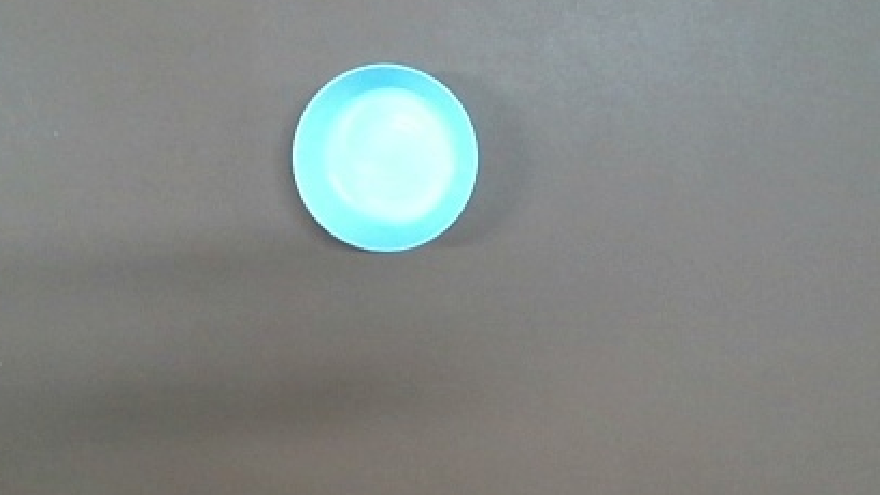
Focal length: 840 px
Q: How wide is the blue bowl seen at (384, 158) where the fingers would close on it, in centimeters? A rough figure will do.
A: 12 centimeters.
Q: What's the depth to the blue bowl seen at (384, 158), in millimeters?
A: 578 millimeters.
